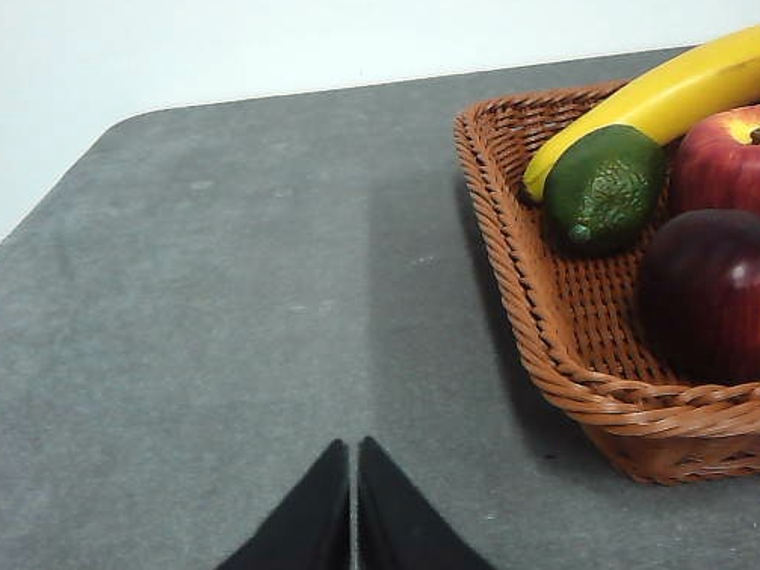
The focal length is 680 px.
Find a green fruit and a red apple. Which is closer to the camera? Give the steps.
Green fruit: pixel (603, 186), depth ≈ 33.5 cm
Red apple: pixel (754, 157), depth ≈ 30.0 cm
Compare the depths: 30.0 < 33.5
Closer to the camera: red apple
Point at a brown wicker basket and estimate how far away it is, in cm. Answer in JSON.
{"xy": [670, 430], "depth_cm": 20.0}
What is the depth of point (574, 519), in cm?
24.3
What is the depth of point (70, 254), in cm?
46.7
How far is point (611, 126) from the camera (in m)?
0.37
